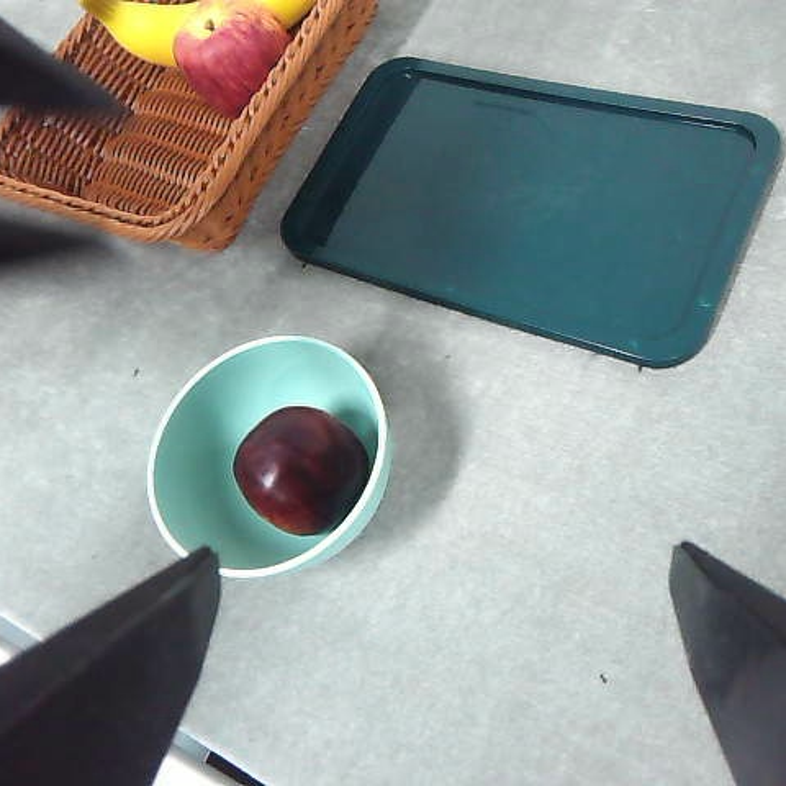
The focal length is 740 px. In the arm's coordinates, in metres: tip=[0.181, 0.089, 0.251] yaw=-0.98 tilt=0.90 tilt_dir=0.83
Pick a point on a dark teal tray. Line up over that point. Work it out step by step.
Dark teal tray: pixel (539, 203)
Where the gripper would land: (598, 706)
Error right in the image ≈ -0.008 m
Error up in the image ≈ 0.269 m
Image right, in the arm's axes = (cos(yaw), sin(yaw)) = (cos(-0.98), sin(-0.98)) = (0.557, -0.830)
Image up, in the arm's axes = (-sin(yaw), cos(yaw)) = (0.830, 0.557)
Move = error right · image right + error up · image up = -0.008 · (0.557, -0.830) + 0.269 · (0.830, 0.557) = (0.219, 0.156) m
Goal = tip + move = (0.181, 0.089) + (0.219, 0.156) = (0.400, 0.245) m
Distance to move = √(0.219² + 0.156²) = 0.269 m
Already lined up (within 0.02 m)? 0.269 ≥ 0.02, so no
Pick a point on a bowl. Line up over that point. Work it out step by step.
Bowl: pixel (195, 444)
Where the gripper would land: (598, 706)
Error right in the image ≈ -0.187 m
Error up in the image ≈ 0.123 m
Image right, in the arm's axes = (cos(yaw), sin(yaw)) = (cos(-0.98), sin(-0.98)) = (0.557, -0.830)
Image up, in the arm's axes = (-sin(yaw), cos(yaw)) = (0.830, 0.557)
Move = error right · image right + error up · image up = -0.187 · (0.557, -0.830) + 0.123 · (0.830, 0.557) = (-0.002, 0.224) m
Goal = tip + move = (0.181, 0.089) + (-0.002, 0.224) = (0.179, 0.313) m
Distance to move = √((-0.002)² + 0.224²) = 0.224 m
Already lined up (within 0.02 m)? 0.224 ≥ 0.02, so no
